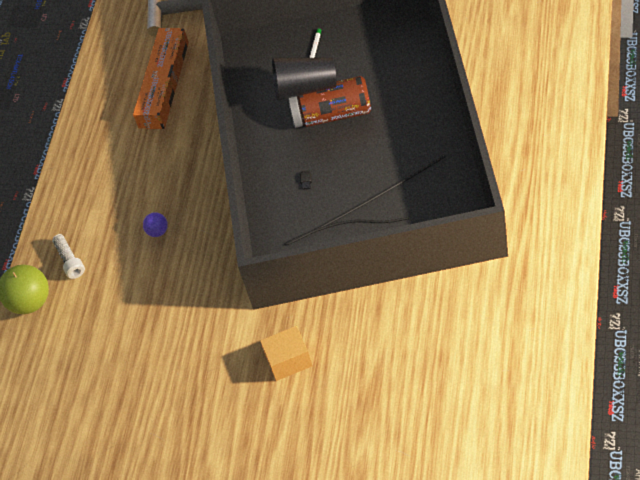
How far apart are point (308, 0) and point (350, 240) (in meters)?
0.59

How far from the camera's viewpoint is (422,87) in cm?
240.0

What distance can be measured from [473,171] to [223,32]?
21.79 inches

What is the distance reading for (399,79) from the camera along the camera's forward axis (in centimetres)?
241.8

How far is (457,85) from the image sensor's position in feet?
7.63

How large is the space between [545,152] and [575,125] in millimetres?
72

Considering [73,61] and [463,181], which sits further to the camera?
[73,61]

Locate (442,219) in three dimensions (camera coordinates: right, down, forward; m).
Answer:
(0.180, -0.030, 2.095)

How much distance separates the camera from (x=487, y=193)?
218.7cm

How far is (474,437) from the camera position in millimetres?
2018

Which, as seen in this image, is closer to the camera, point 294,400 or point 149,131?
point 294,400

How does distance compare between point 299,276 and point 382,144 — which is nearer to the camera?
point 299,276

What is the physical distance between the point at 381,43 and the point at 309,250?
52.9 cm

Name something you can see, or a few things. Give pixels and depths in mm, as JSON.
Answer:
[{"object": "jar", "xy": [331, 103], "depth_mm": 2338}, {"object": "bolt", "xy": [68, 258], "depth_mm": 2279}]

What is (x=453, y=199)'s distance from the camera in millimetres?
2257

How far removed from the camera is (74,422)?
213.3 cm

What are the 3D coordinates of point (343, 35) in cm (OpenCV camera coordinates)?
(4.1, -35.8, 249.6)

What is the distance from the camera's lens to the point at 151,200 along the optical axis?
2.35 meters
